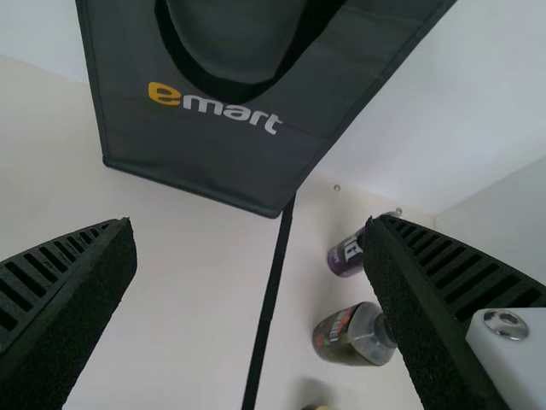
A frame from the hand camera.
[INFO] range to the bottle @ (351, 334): 0.405 meters
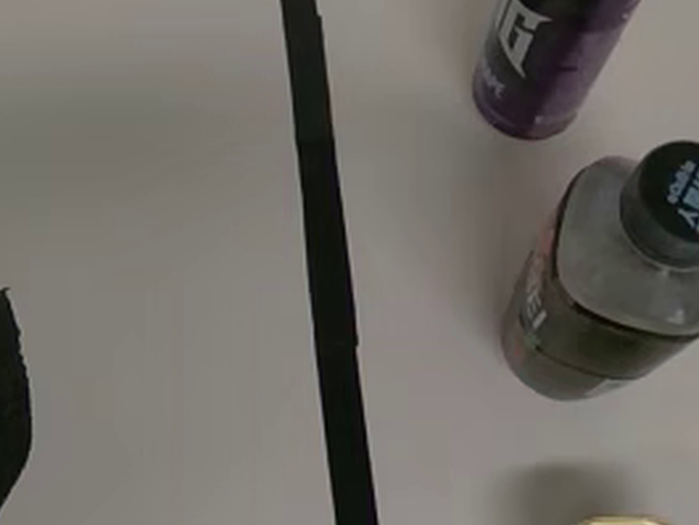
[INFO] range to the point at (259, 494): 0.451 meters
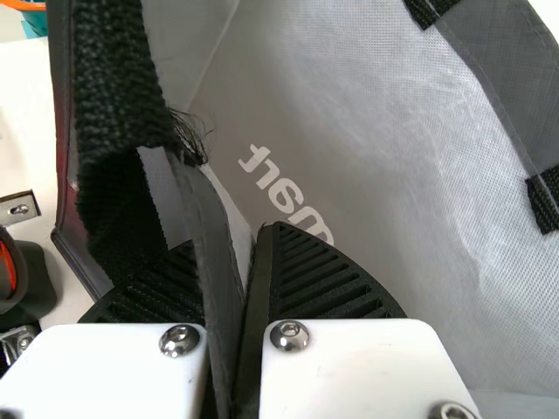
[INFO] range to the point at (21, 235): 0.404 meters
